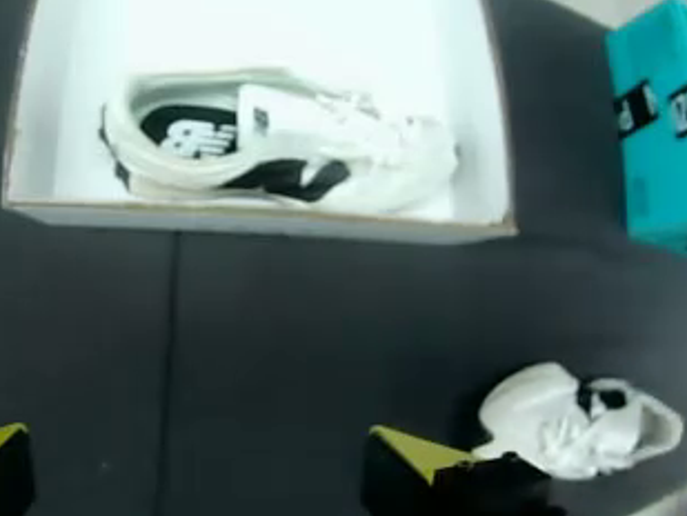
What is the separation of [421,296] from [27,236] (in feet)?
1.19

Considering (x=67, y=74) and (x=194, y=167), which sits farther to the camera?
(x=67, y=74)

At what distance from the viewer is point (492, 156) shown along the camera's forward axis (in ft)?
1.25

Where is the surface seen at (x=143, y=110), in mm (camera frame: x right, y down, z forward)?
(-147, -115, 321)

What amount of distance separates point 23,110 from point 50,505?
352mm

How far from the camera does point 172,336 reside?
371 millimetres

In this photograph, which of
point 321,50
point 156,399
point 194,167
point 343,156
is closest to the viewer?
point 194,167

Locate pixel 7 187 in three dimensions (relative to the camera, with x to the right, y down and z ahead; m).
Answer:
(-0.213, -0.047, 0.244)

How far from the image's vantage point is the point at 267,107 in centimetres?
31.7

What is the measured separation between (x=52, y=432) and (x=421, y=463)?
370 mm

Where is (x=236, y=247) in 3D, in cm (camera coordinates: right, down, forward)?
(-9.0, -0.8, 39.1)

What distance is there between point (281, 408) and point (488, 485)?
1.094ft

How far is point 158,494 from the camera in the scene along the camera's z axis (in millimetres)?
361

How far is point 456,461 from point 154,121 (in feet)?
1.06

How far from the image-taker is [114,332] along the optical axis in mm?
356

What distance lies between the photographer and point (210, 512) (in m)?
0.37

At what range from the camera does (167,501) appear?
363 mm

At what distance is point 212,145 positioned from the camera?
0.35m

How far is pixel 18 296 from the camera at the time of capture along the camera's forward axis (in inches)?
12.97

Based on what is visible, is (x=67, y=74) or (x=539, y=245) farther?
(x=539, y=245)

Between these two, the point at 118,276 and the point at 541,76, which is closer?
the point at 118,276

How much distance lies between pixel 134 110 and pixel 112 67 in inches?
4.98

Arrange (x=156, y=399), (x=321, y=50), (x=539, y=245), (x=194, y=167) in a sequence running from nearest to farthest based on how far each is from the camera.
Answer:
1. (x=194, y=167)
2. (x=156, y=399)
3. (x=321, y=50)
4. (x=539, y=245)
